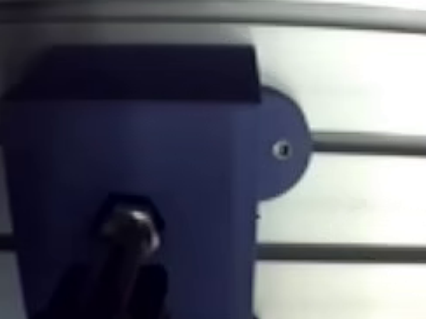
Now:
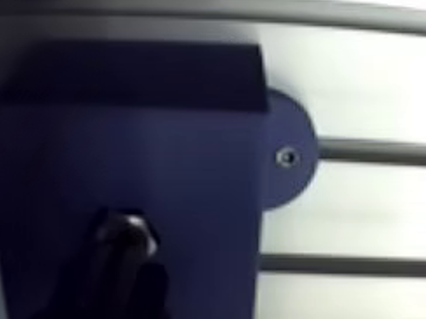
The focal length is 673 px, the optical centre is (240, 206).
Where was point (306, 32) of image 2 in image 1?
[297, 32]
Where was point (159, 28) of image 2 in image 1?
[159, 33]
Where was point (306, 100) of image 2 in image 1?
[299, 96]
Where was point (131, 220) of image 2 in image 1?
[136, 215]
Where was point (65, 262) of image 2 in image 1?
[76, 250]
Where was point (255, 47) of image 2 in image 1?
[250, 48]
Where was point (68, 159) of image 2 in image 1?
[77, 154]
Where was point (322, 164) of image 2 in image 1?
[315, 156]
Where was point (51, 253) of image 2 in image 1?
[63, 242]
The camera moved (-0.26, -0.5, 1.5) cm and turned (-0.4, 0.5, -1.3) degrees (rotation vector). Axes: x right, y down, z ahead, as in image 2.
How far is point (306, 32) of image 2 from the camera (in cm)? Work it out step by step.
In image 1: (297, 32)
Lens distortion: too large to triangulate
Depth ≈ 22.2 cm
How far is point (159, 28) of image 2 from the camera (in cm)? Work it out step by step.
In image 1: (159, 33)
Lens distortion: too large to triangulate
Depth ≈ 22.1 cm
